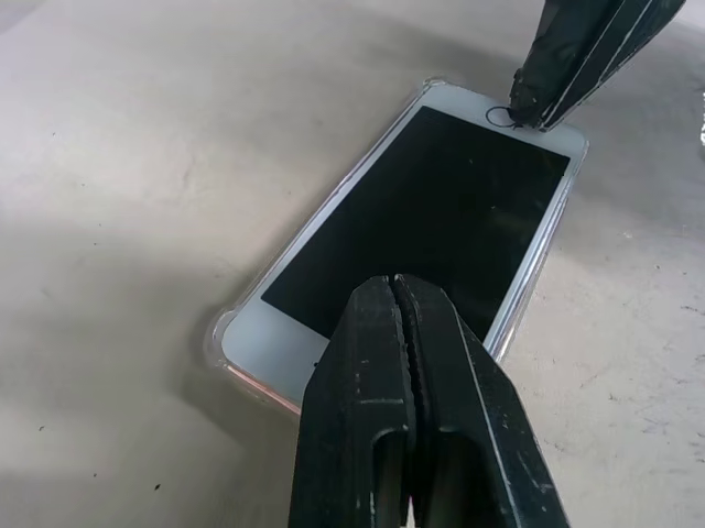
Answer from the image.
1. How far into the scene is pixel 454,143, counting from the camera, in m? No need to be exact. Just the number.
0.14
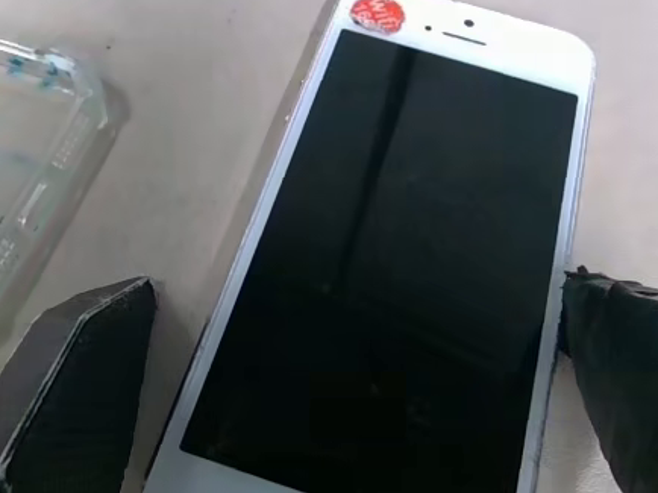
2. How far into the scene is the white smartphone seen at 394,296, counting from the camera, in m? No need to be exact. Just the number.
0.10
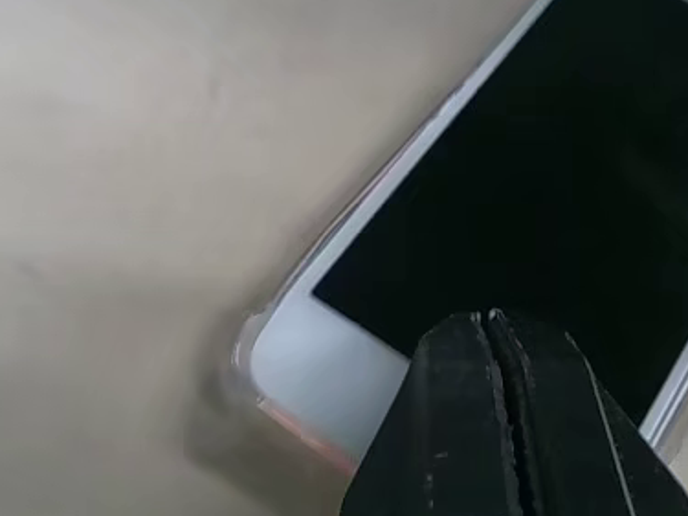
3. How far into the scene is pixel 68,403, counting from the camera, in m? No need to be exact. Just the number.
0.11
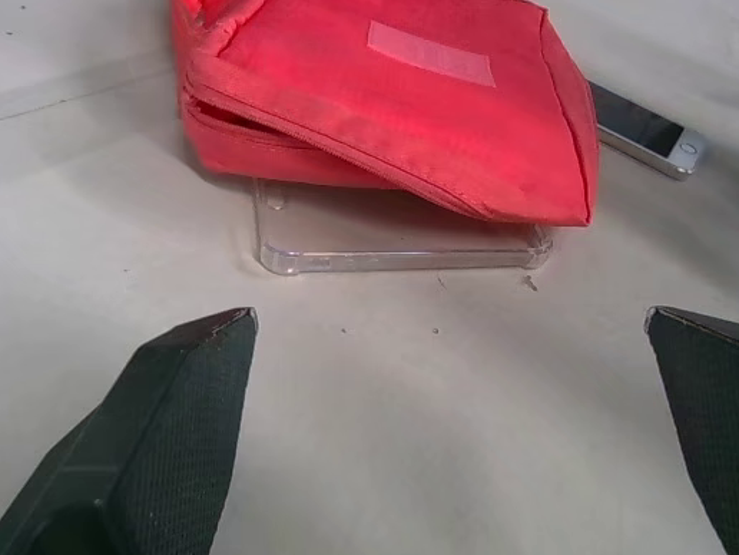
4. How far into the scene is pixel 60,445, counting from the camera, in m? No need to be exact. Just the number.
0.07
